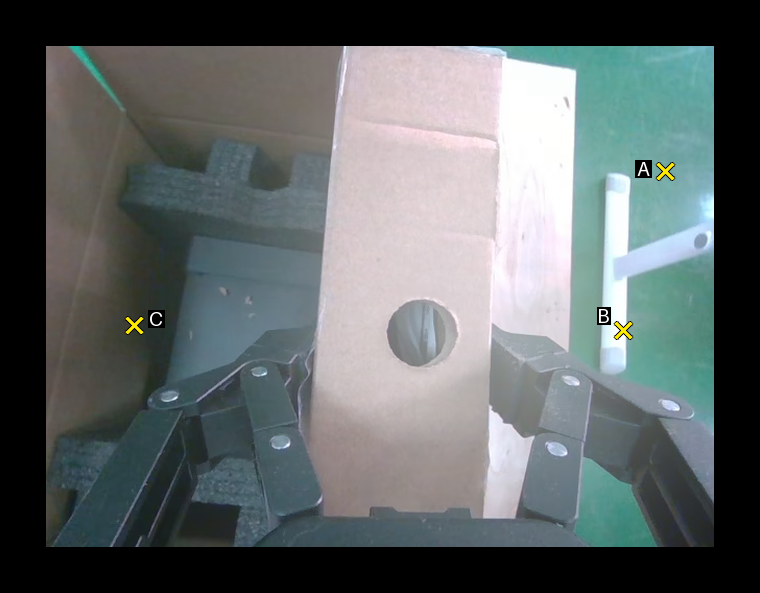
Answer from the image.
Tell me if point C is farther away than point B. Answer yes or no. no
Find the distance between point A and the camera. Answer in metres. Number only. 1.29
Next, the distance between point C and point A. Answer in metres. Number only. 1.39
